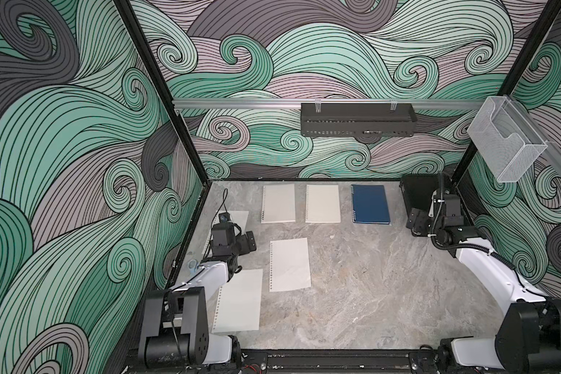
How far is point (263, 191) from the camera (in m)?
1.179
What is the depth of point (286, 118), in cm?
103.3
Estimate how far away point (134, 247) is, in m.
0.813
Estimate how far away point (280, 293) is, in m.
0.891
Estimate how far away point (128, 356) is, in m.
0.777
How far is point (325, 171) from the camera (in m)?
1.244
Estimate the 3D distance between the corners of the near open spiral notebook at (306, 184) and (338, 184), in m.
0.146
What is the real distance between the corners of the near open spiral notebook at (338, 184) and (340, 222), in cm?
20.1
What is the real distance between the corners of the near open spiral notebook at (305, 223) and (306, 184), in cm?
20.5
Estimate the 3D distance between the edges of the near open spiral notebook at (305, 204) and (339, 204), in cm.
14.7
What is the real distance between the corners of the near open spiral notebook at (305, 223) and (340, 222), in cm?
14.3
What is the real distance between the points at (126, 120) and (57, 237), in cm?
37.5
